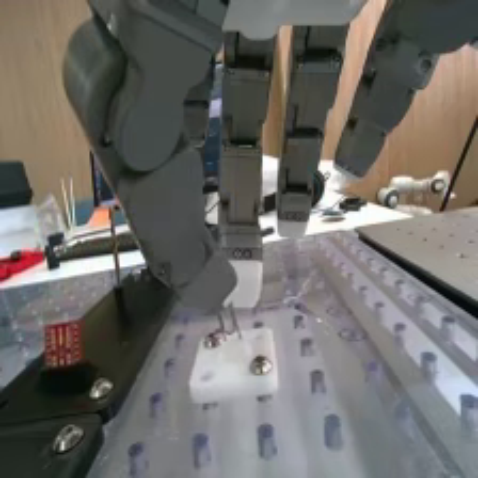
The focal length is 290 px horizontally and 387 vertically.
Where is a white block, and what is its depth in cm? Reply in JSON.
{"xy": [235, 376], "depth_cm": 13.0}
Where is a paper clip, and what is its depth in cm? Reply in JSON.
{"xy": [222, 321], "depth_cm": 19.2}
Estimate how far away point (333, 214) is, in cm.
78.9
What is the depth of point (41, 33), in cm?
253.4
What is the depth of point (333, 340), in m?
0.155
